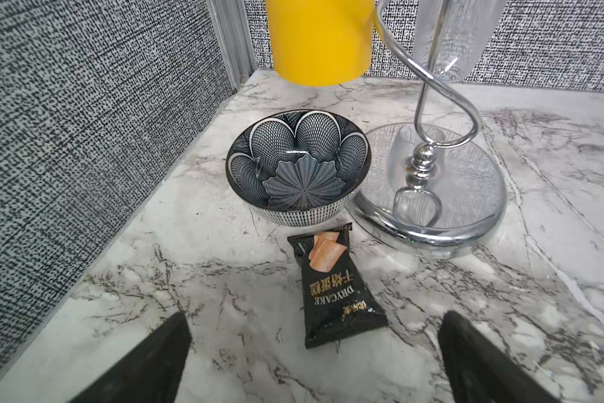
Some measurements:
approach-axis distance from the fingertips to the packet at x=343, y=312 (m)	0.046
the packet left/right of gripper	right
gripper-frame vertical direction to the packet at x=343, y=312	down
